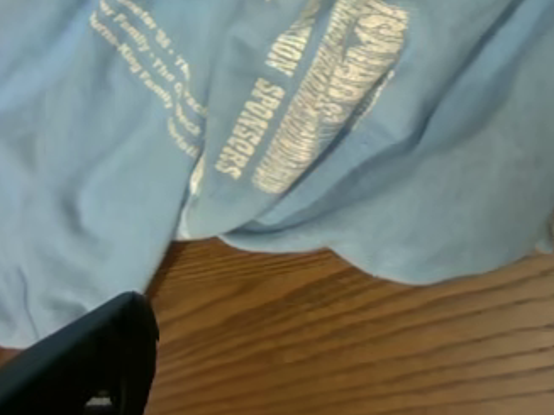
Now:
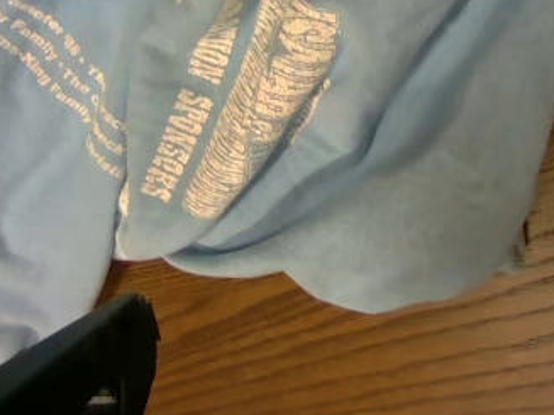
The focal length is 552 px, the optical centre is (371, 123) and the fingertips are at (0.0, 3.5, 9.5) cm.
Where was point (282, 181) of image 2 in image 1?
[341, 163]
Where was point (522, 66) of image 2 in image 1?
out of view
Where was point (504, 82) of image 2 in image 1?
[548, 72]
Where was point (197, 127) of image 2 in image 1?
[268, 113]
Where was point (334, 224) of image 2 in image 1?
[391, 197]
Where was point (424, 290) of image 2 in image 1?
[466, 263]
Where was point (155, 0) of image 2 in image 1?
[243, 0]
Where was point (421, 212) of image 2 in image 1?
[469, 188]
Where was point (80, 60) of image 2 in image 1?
[169, 51]
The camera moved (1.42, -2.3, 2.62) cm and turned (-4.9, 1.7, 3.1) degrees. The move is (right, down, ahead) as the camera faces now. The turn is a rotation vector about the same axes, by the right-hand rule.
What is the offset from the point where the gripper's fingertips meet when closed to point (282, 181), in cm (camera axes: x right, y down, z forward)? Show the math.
Same point in image 1: (341, 163)
Lens distortion: small
Without the rotation = (341, 163) rotated by (4.9, -1.7, -3.1) degrees = (326, 118)
Disparity in y = 118 - 181 = -63 px
Pixels from centre = 118 - 123 = -5 px
Depth = (focal length * move down - pixels from centre * move ahead) / disparity = (552 * (-2.3) - (-5) * 2.62) / (-63) = (-1269.6 - (-13.1)) / (-63) = -1256.5 / (-63) = 19.9 cm
Right of the camera = (x - centre x) * depth / focal length = (282 - 371) * 19.9 / 552 = -3.2 cm
Down from the camera = (y - centre y) * depth / focal length = (181 - 123) * 19.9 / 552 = 2.1 cm
Offset = (right, down, depth) - fingertips = (-3.2, 2.1, 19.9) - (0.0, 3.5, 9.5) = (-3.2, -1.4, 10.4) cm
Between the fingers? no
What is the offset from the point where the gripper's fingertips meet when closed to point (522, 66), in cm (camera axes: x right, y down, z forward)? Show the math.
Same point in image 1: out of view, so can't triangulate
Depth by eye: about 15.7 cm
Right of the camera = (x - centre x) * depth / focal length = (522 - 371) * 15.7 / 552 = 4.3 cm
Down from the camera = (y - centre y) * depth / focal length = (66 - 123) * 15.7 / 552 = -1.6 cm
Offset = (right, down, depth) - fingertips = (4.3, -1.6, 15.7) - (0.0, 3.5, 9.5) = (4.3, -5.1, 6.2) cm
Between the fingers? no
